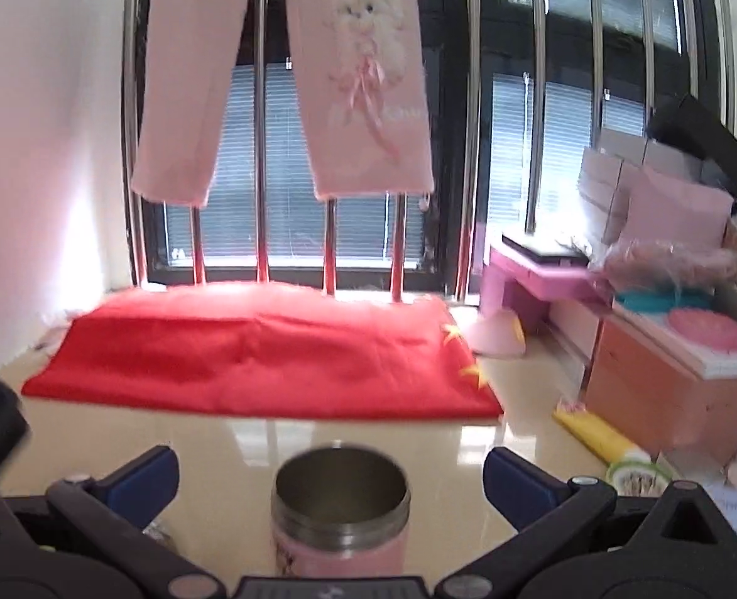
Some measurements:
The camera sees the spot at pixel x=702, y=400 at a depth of 37.3 centimetres.
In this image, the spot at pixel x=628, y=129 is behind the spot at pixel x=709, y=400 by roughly 46.9 centimetres.
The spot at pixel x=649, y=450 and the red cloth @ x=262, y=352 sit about 51.4 centimetres from each other.
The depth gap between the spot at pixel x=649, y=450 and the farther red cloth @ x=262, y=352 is 22.8 centimetres.
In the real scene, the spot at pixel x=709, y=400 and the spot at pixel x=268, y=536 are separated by 44.3 centimetres, point to point.
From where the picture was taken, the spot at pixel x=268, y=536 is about 34.3 centimetres away.
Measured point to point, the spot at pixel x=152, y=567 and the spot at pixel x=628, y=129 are 106.6 centimetres apart.
